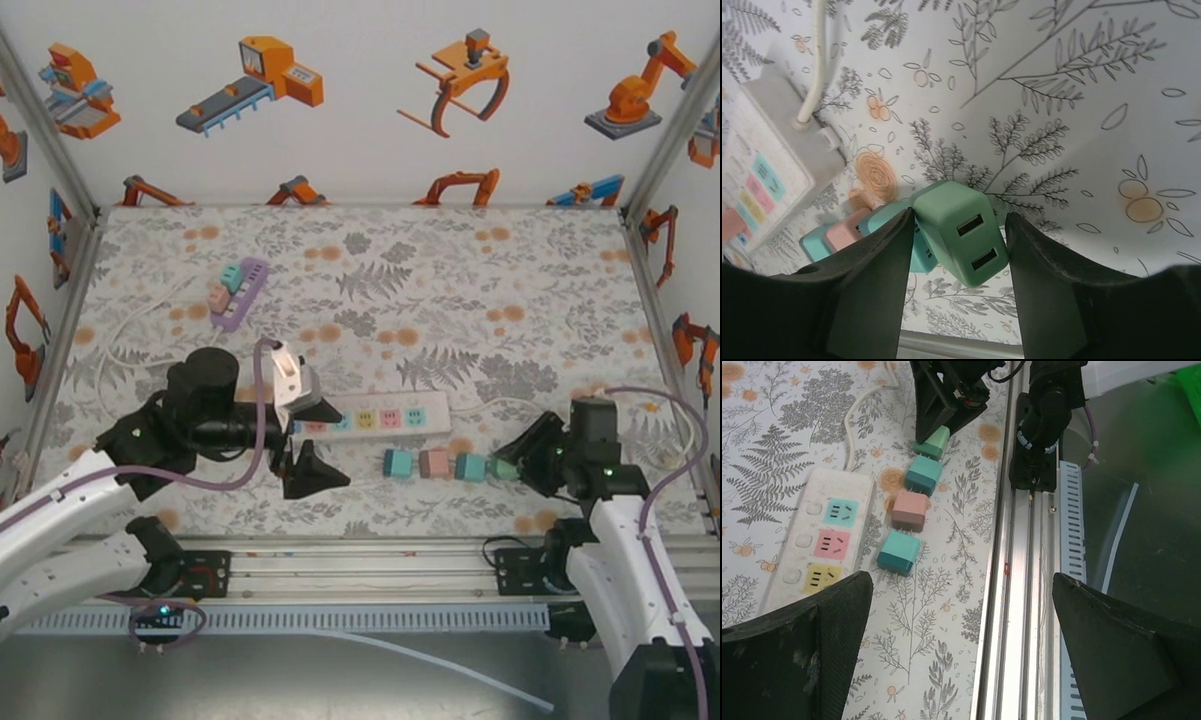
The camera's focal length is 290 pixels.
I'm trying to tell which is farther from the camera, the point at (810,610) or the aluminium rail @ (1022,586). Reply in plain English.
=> From the camera's viewpoint, the farther of the point at (810,610) and the aluminium rail @ (1022,586) is the aluminium rail @ (1022,586).
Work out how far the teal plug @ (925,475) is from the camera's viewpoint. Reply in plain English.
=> The teal plug @ (925,475) lies at roughly 15.5 inches from the camera.
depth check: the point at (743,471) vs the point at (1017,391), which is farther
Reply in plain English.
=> Between the point at (743,471) and the point at (1017,391), the one lying at greater depth is the point at (1017,391).
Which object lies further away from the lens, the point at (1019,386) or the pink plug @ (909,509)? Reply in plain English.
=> Of the point at (1019,386) and the pink plug @ (909,509), the one farther from the camera is the point at (1019,386).
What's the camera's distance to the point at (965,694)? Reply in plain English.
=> The distance from the camera to the point at (965,694) comes out to 12.7 inches.
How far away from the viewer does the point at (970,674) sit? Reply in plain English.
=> The point at (970,674) lies at roughly 13.1 inches from the camera.
